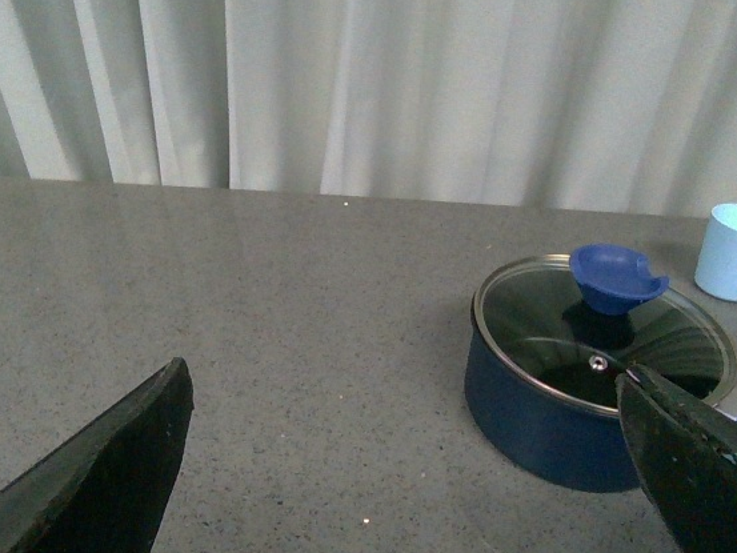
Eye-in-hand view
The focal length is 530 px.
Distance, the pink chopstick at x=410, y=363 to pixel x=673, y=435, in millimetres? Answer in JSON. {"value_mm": null}
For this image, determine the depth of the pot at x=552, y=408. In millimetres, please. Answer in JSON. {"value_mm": 323}
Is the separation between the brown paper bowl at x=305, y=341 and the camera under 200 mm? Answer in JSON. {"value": null}
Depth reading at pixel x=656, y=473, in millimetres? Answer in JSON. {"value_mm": 91}
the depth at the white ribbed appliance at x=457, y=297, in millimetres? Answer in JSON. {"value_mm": null}
